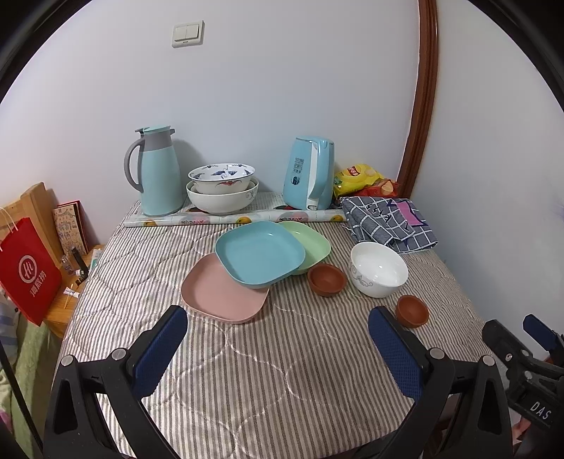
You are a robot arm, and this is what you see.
**Question:** Depth of the point at (162, 156) from the viewer in cm? Answer in JSON.
**Answer:** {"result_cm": 45.8}

**Question:** Give a pixel on the blue plate, and its distance along the optical axis in cm. Answer in JSON.
**Answer:** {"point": [260, 253], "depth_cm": 39.8}

**Question:** What's the depth of the folded checked cloth in this frame in cm? Answer in JSON.
**Answer:** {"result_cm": 54.3}

**Question:** I want to know how far the small brown bowl at (327, 280) is from the camera. In cm, please. Answer in JSON.
**Answer:** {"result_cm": 40.0}

**Question:** At which pixel can you see a green plate, and how far away, in cm? Answer in JSON.
**Answer:** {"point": [312, 239], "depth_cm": 48.5}

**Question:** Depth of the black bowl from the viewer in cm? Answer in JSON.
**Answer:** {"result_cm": null}

